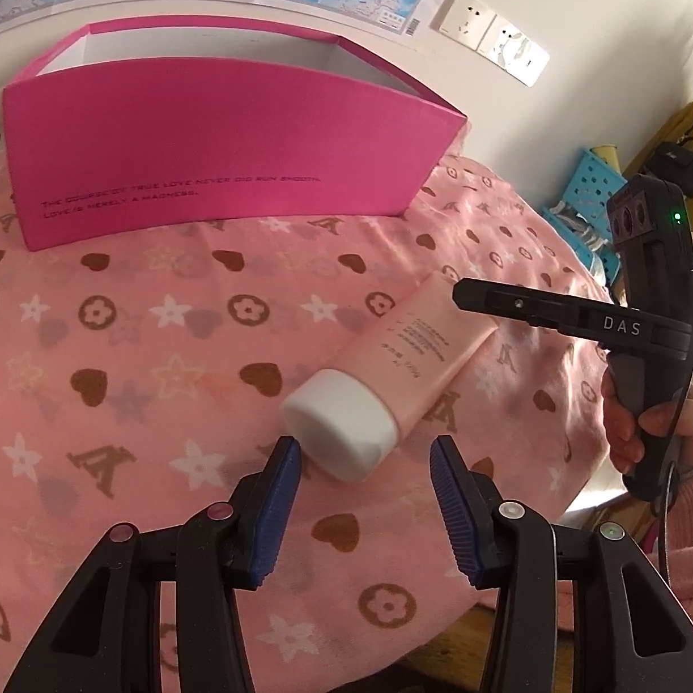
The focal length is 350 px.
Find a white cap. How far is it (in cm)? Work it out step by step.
Position in the image: (344, 428)
Edges: (302, 385), (379, 462)
Apparent size = √((379 - 302)² + (462 - 385)²) = 109 px
Real size ≈ 4.0 cm
Distance from the camera = focal length × real size / apparent size = 350 × 4.0 / 109 = 12.8 cm
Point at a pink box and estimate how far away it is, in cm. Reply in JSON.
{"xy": [140, 123], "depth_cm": 11.4}
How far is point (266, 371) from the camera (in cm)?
15.3
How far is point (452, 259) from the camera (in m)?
0.269
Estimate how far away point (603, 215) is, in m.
0.686
